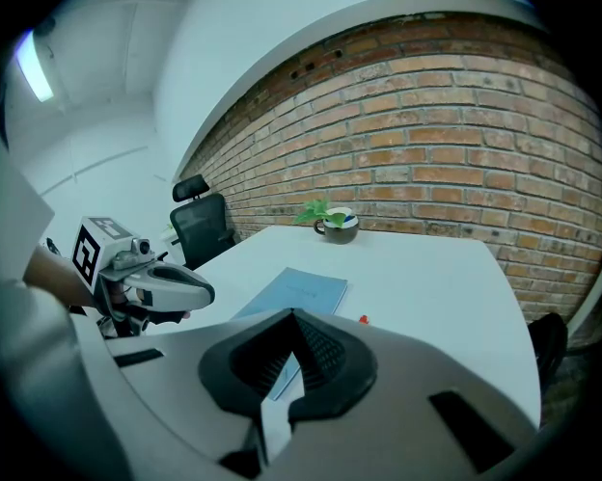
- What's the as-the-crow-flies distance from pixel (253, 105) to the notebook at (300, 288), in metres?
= 0.873
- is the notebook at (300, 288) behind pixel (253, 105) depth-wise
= no
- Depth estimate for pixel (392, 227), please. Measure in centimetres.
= 49.0
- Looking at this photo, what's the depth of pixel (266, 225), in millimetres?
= 931
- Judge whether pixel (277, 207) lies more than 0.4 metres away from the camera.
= yes
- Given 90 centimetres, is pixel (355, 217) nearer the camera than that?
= yes
